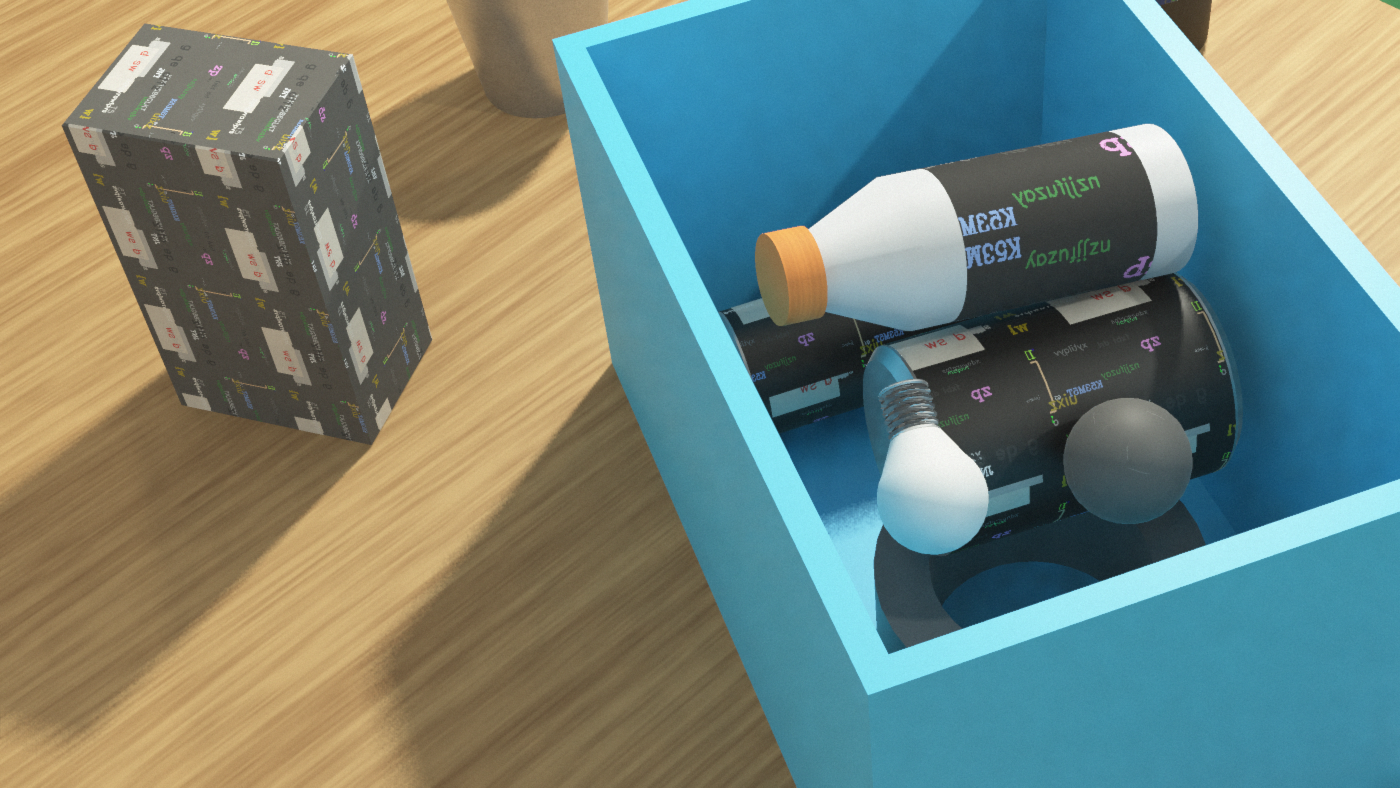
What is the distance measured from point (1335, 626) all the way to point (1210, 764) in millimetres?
64

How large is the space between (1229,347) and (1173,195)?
56mm

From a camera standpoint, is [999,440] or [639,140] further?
[639,140]

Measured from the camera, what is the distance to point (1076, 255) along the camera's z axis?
637 mm

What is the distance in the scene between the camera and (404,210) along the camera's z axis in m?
0.915

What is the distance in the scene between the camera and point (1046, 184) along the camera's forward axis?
2.081 feet

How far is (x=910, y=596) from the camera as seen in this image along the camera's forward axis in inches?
26.84

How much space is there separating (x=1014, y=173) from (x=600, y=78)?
0.502 ft

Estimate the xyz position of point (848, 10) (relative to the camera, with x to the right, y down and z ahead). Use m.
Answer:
(0.055, -0.141, 0.736)

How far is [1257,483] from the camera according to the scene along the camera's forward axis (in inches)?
28.09

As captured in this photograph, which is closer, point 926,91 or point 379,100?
point 926,91

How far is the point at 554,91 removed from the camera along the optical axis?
3.074ft

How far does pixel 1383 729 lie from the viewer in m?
0.630

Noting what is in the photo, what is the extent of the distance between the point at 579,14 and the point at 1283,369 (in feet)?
1.262

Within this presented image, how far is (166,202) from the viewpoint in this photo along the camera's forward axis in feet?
2.441

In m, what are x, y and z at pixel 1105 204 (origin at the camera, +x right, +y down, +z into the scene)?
(0.129, -0.060, 0.637)

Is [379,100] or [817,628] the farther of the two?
[379,100]
